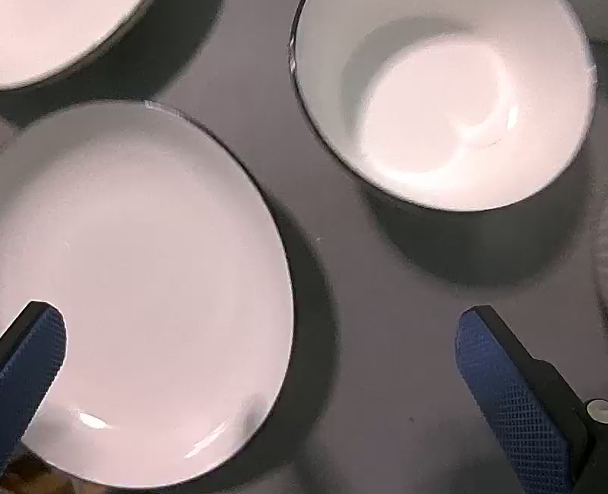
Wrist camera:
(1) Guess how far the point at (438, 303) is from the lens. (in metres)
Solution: Around 0.196 metres.
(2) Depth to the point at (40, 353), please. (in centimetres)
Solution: Around 8.8 centimetres.
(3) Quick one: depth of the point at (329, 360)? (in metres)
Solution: Around 0.200 metres.
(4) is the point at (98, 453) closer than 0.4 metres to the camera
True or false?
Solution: True.
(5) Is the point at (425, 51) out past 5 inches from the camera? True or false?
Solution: True.
